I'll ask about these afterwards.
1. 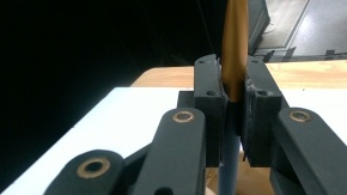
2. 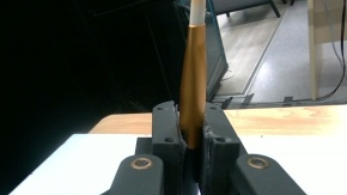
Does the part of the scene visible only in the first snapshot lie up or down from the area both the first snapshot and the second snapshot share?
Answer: down
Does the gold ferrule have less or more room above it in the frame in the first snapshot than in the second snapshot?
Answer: less
